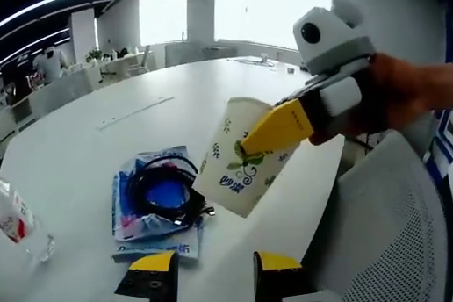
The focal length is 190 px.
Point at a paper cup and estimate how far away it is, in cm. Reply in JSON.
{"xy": [233, 178], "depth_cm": 12.9}
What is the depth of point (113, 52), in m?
2.497
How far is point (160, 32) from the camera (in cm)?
312.1
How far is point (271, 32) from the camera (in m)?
1.991
